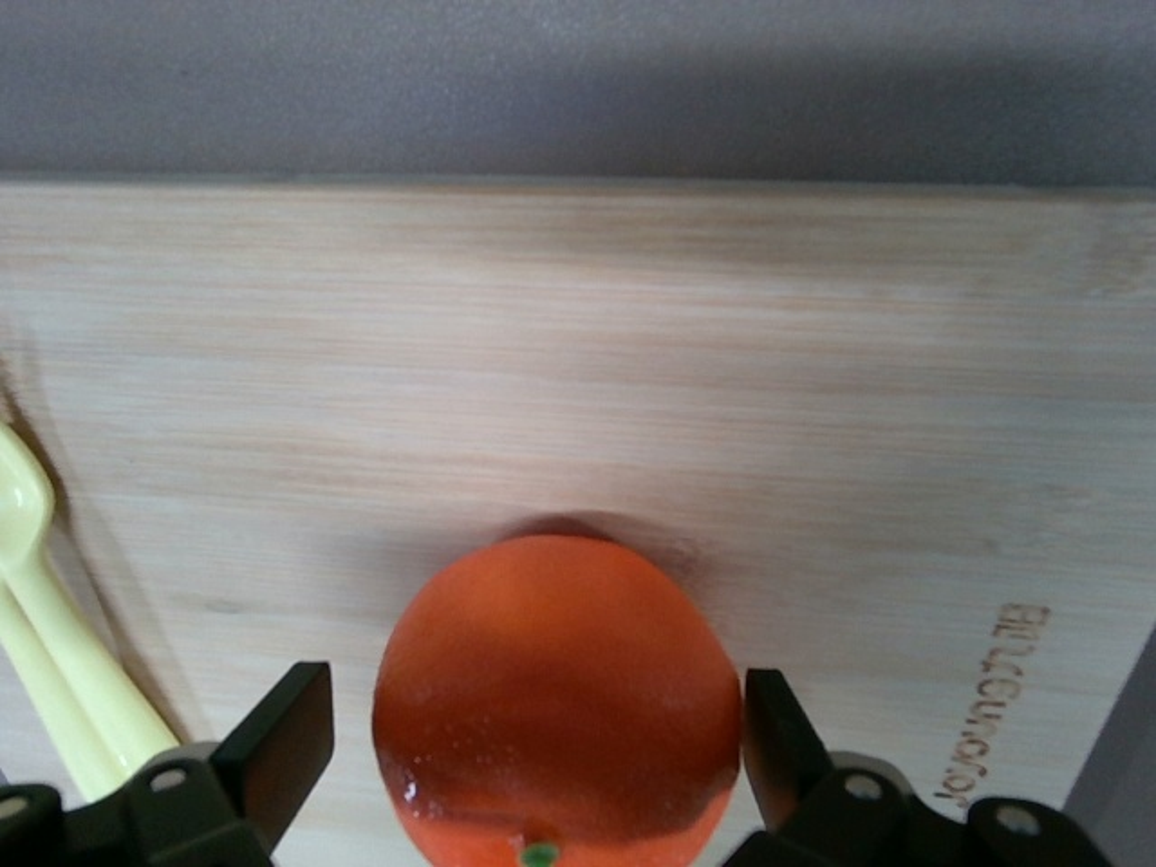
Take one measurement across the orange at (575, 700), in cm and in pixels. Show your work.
True size ~ 7.0 cm
Endpoints: (374, 700), (739, 700)
Apparent size = 739 - 374 = 365 px
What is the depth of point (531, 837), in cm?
12.0
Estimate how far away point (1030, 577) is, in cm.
14.9
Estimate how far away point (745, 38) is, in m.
0.121
